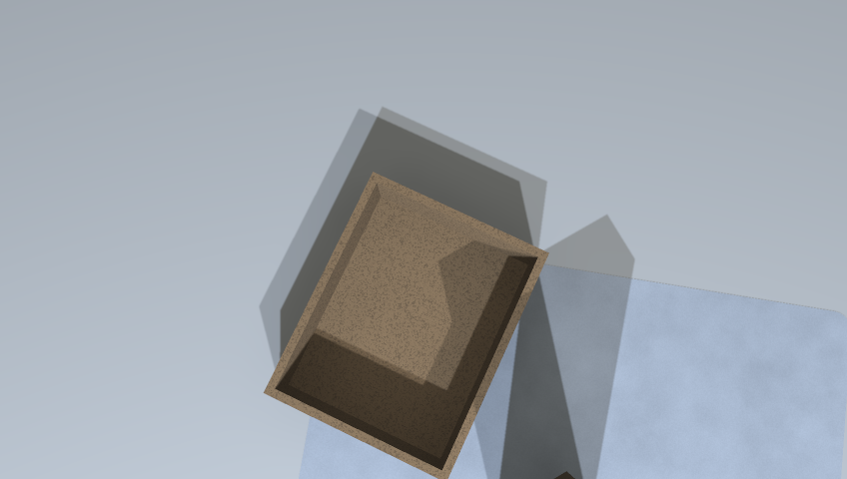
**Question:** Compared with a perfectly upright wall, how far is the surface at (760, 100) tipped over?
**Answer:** ~90°

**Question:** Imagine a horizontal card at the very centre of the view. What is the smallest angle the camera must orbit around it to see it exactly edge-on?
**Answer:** ~81°

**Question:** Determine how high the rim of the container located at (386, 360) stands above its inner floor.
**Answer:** ~4 centimeters

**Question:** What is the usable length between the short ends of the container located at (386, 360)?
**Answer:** ~13 centimeters

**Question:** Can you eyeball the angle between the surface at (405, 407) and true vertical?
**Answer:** ~90°

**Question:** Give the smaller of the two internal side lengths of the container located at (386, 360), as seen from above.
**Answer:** ~10 centimeters

